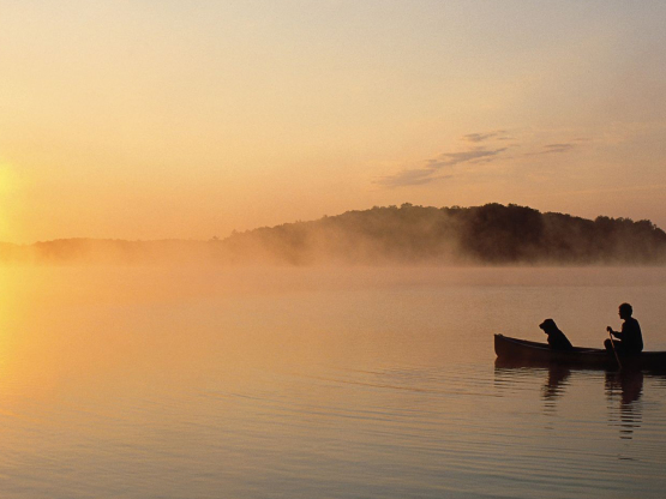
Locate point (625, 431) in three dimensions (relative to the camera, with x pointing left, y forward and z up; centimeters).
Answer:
(-719, 1930, -449)

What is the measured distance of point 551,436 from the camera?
734 inches

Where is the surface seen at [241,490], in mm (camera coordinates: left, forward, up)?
(1729, 14295, -4524)

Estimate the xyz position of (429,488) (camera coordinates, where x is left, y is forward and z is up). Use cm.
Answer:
(-173, 1409, -438)

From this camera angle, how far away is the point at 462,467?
615 inches

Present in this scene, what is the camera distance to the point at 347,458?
1655 cm

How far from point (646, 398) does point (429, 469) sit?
11.5 metres

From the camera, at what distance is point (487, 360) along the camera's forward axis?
32.7 meters

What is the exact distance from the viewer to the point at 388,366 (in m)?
31.3

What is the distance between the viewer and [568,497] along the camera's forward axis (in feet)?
44.1

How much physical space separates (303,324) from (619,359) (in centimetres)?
2623

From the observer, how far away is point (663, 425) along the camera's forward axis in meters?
20.1

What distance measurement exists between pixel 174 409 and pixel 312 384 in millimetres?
5982

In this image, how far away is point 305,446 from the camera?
17.8 metres

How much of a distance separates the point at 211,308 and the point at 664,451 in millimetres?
53687

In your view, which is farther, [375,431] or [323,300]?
[323,300]

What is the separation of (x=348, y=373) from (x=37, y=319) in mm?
37678

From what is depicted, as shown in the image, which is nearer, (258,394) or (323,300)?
(258,394)

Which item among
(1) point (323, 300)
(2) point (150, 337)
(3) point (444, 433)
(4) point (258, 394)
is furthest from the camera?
(1) point (323, 300)

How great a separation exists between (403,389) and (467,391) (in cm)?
209

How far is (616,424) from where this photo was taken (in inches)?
796

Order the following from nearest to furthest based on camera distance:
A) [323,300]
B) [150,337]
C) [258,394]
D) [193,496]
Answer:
1. [193,496]
2. [258,394]
3. [150,337]
4. [323,300]
